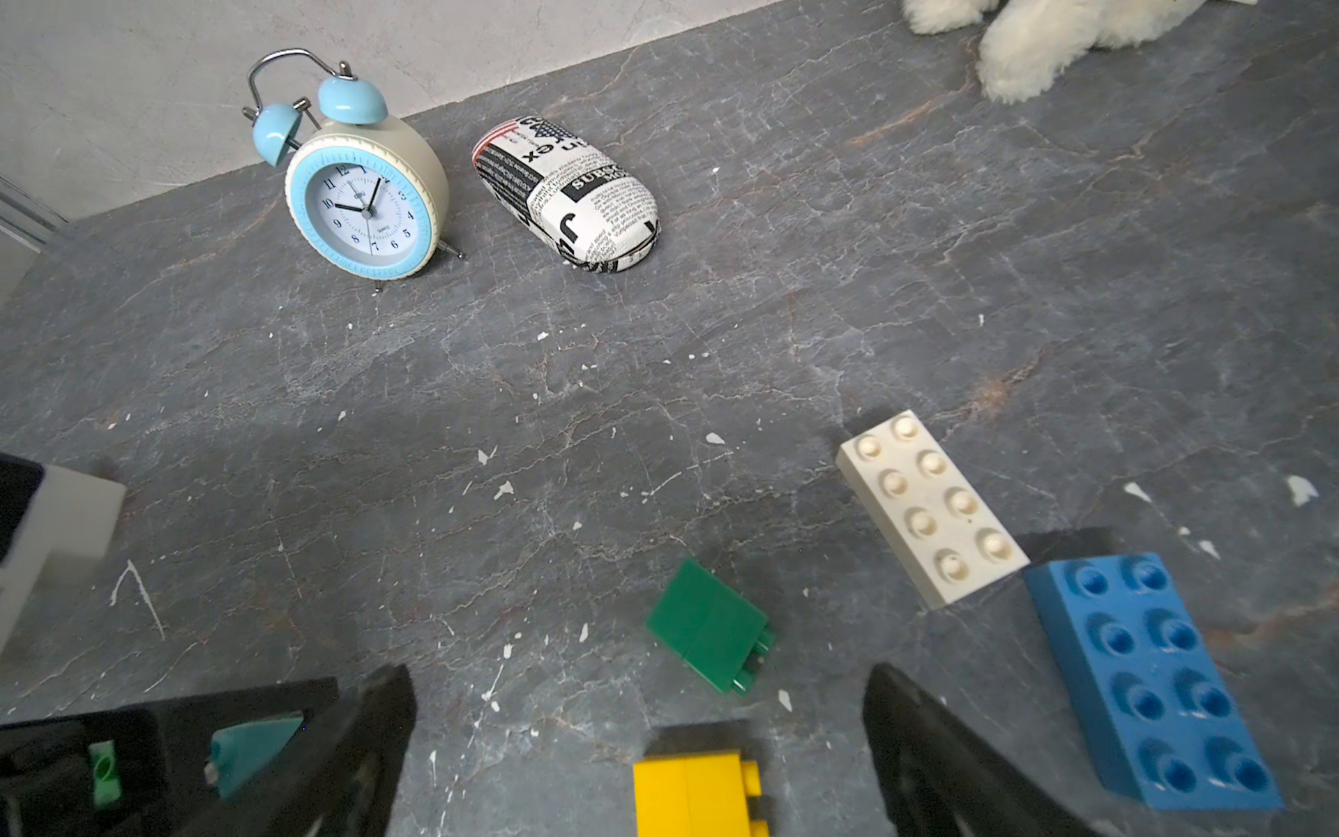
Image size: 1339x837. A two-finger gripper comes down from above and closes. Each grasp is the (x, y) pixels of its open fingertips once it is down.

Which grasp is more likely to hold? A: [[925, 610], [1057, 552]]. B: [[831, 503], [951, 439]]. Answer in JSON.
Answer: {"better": "B", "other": "blocked"}

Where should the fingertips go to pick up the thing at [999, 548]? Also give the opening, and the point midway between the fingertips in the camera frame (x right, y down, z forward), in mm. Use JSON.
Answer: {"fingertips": [[854, 540], [978, 477]], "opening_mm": 55, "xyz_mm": [110, 34, 189]}

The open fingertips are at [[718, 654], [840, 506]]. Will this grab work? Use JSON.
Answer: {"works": false, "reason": "finger_hits_object"}

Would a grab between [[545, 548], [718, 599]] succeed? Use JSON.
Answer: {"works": false, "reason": "finger_hits_object"}

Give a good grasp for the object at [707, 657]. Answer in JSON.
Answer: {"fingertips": [[676, 691], [750, 568]]}

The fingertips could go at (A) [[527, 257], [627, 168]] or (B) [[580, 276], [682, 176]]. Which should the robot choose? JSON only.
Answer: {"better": "A", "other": "off_balance"}

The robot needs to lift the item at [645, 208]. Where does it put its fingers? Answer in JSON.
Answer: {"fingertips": [[531, 264], [633, 169]]}

